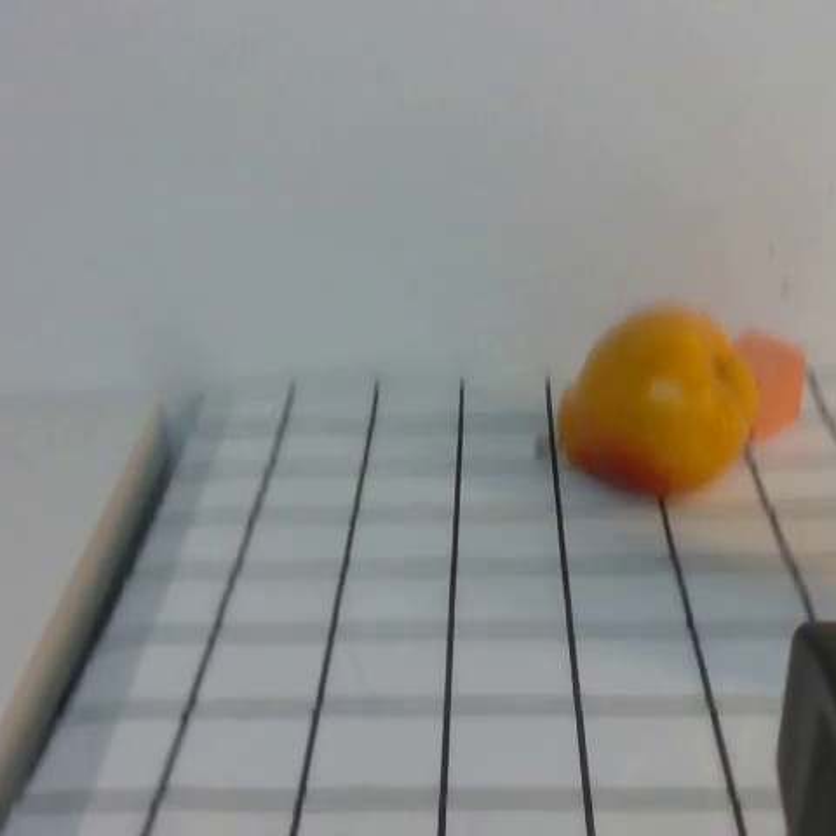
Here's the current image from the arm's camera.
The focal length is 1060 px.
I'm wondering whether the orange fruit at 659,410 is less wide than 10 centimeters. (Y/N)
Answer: Y
